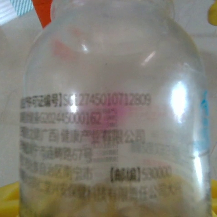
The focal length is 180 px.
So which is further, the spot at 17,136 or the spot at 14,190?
Of the spot at 17,136 and the spot at 14,190, the one farther from the camera is the spot at 17,136.
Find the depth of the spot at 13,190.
In this image, the depth of the spot at 13,190 is roughly 6.7cm.
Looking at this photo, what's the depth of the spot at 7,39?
From the viewpoint of this photo, the spot at 7,39 is 47.0cm away.
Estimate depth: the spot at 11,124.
The spot at 11,124 has a depth from the camera of 29.4cm.
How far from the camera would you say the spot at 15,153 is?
The camera sees the spot at 15,153 at a depth of 26.0cm.
